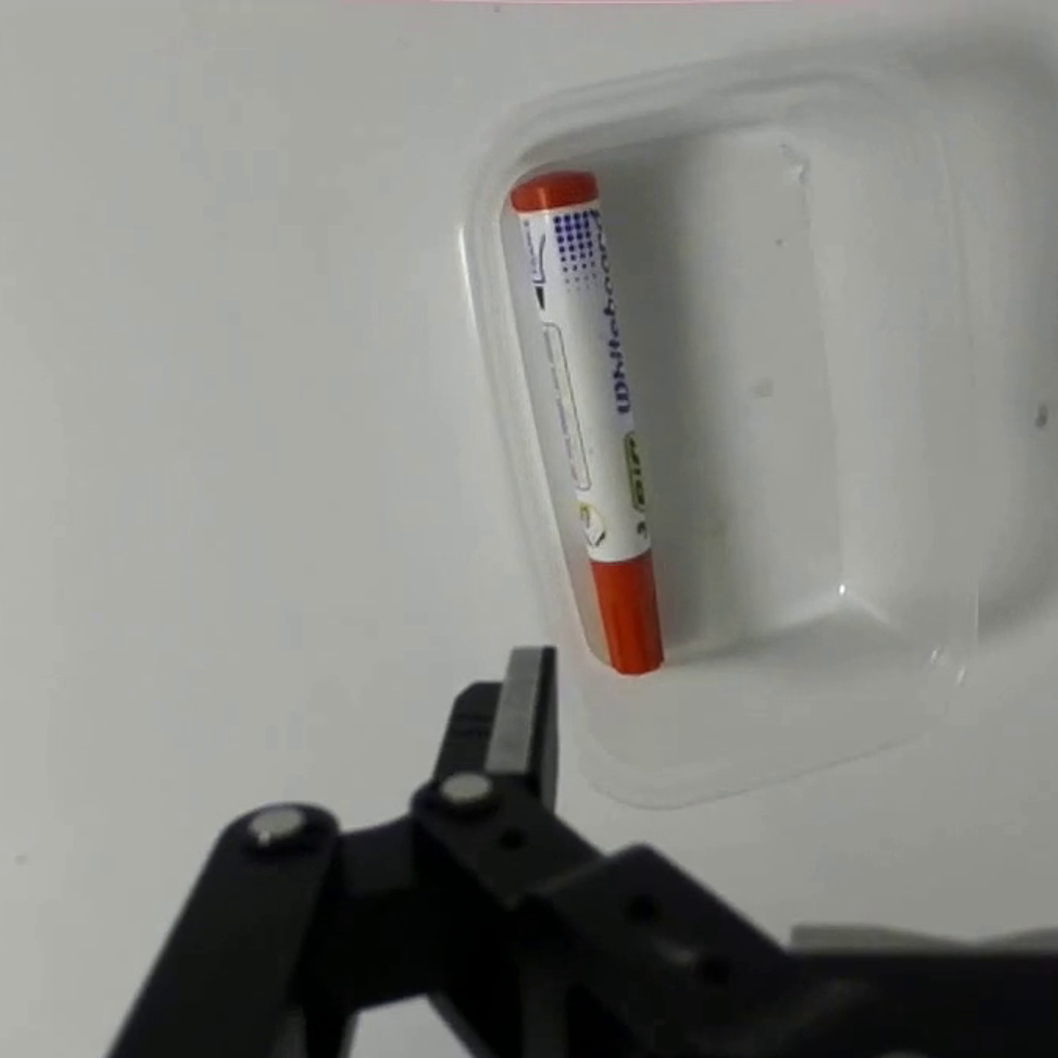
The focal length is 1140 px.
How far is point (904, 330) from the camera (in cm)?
31.5
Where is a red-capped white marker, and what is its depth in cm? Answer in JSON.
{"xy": [555, 200], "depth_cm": 26.8}
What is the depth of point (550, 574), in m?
0.316
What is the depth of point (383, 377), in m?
0.286
